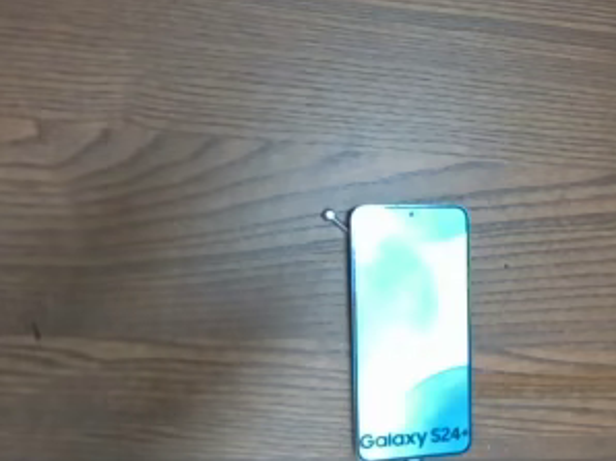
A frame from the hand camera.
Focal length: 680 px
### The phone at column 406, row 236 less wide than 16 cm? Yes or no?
Yes

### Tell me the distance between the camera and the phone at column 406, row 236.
Roughly 41.2 cm.

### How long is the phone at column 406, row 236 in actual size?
close to 15.6 cm

